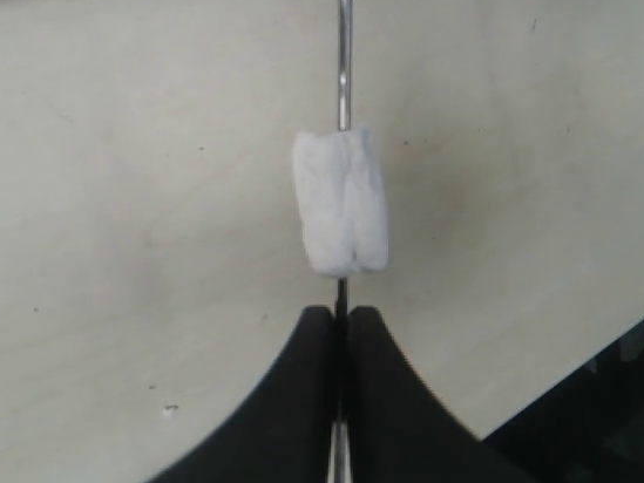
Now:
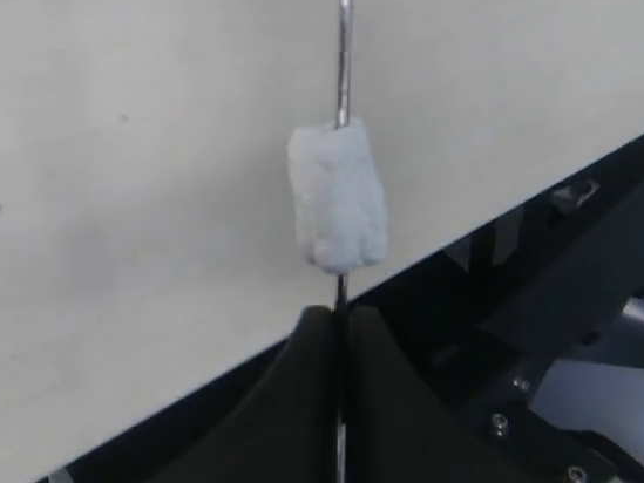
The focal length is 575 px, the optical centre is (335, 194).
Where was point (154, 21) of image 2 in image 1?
[285, 237]
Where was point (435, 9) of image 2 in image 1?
[525, 167]
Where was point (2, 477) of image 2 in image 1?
out of view
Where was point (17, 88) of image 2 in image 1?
[187, 313]
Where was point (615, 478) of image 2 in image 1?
out of view
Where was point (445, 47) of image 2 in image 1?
[538, 196]
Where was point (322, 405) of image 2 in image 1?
on the gripper
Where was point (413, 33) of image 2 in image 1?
[506, 192]
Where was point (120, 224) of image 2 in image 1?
hidden
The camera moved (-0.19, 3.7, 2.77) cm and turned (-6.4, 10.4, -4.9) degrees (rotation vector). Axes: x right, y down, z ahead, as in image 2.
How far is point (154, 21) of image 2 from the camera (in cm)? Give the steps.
Same point in image 1: (285, 237)
Lens distortion: small
Corrected for the turn = (285, 237) rotated by (6.4, -10.4, 4.9) degrees = (176, 164)
Parallax in y = 164 - 21 = 143 px
Pixels from centre = 164 - 194 = -30 px
Depth = (focal length * move down - pixels from centre * move ahead) / parallax = (575 * 3.7 - (-30) * 2.77) / 143 = (2127.5 - (-83.1)) / 143 = 2210.6 / 143 = 15.5 cm
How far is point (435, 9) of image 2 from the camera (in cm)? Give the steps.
Same point in image 1: (525, 167)
Lens distortion: small
Corrected for the turn = (525, 167) rotated by (6.4, -10.4, 4.9) degrees = (420, 116)
Parallax in y = 116 - 9 = 107 px
Pixels from centre = 116 - 194 = -78 px
Depth = (focal length * move down - pixels from centre * move ahead) / parallax = (575 * 3.7 - (-78) * 2.77) / 107 = (2127.5 - (-216.06)) / 107 = 2343.56 / 107 = 21.9 cm
